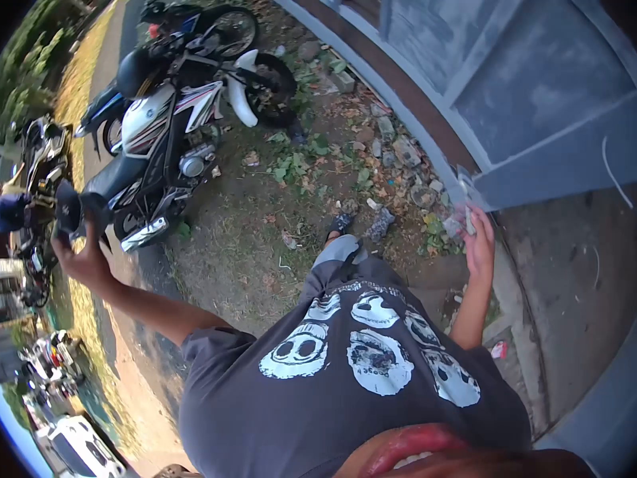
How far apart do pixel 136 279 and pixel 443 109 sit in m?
2.474

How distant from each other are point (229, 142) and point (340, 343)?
1720 mm

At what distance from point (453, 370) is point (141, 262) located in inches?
88.28

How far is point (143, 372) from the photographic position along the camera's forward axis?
1.700 m

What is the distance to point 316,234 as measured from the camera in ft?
5.095

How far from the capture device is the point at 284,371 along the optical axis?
0.227 meters

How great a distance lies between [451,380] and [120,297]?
57.8 cm

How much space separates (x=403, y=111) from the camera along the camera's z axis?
48.29 inches

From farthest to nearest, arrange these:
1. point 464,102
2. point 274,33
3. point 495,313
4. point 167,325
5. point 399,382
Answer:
point 274,33, point 495,313, point 464,102, point 167,325, point 399,382

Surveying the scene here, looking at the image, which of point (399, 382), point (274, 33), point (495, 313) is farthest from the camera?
point (274, 33)

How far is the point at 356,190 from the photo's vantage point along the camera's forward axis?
149.5cm

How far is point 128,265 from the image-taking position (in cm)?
165.2

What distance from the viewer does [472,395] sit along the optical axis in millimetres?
199

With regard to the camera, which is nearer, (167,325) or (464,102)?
(167,325)

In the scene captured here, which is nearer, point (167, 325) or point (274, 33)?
point (167, 325)

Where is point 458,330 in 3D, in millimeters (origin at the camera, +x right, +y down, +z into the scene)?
(290, 193, 424)

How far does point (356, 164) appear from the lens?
4.869 ft

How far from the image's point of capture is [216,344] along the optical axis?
0.301 metres

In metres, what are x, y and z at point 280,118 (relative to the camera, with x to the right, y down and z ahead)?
(-0.271, -0.833, 1.538)

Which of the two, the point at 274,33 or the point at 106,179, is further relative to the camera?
the point at 274,33

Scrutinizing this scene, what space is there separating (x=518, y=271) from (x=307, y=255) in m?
1.515

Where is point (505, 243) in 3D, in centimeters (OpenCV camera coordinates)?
(126.6, 3.7, 130.2)

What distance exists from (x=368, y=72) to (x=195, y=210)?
5.028 feet
